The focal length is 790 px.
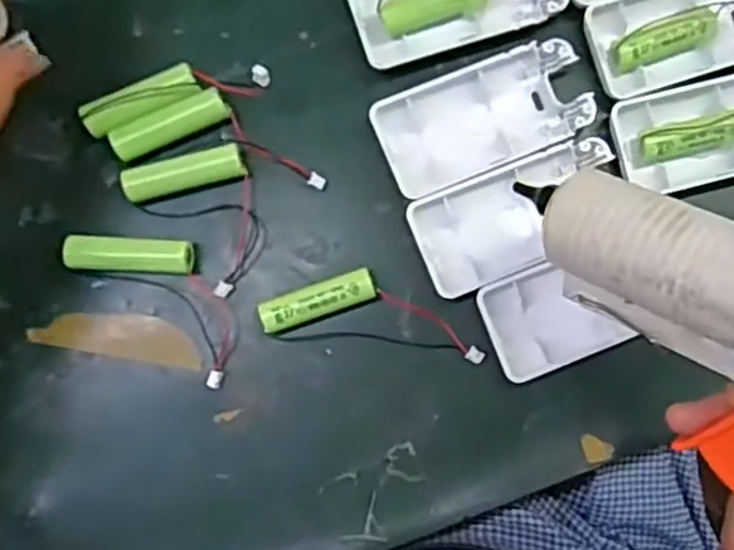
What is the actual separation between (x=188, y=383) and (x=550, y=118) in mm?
200

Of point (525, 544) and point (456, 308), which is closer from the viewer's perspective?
point (456, 308)

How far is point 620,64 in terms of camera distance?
35.0 centimetres

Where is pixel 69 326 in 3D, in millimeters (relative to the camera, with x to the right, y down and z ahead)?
(-125, 23, 370)

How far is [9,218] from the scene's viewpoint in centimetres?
37.6

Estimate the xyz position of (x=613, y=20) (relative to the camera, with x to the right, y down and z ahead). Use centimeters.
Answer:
(11.2, -11.6, 35.3)

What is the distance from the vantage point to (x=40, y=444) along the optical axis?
0.369 metres

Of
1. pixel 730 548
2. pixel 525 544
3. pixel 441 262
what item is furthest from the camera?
pixel 525 544

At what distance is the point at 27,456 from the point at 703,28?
352 mm

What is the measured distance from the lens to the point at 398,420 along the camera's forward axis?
35.6 cm

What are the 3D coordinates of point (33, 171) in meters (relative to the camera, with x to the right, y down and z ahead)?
(-0.141, -0.044, 0.378)

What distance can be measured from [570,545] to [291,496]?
15.1 centimetres

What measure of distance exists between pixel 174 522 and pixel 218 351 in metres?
0.076

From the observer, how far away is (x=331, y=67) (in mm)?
368

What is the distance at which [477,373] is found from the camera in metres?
0.350

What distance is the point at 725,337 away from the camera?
24.1 centimetres

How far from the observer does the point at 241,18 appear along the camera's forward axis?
1.236ft

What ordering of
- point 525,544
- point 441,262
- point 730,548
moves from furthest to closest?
point 525,544 > point 441,262 > point 730,548

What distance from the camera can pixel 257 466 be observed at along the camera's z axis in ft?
1.179

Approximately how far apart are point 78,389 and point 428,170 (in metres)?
0.179

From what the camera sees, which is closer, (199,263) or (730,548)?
(730,548)

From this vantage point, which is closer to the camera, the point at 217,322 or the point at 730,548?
the point at 730,548

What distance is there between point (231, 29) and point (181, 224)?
0.090 m
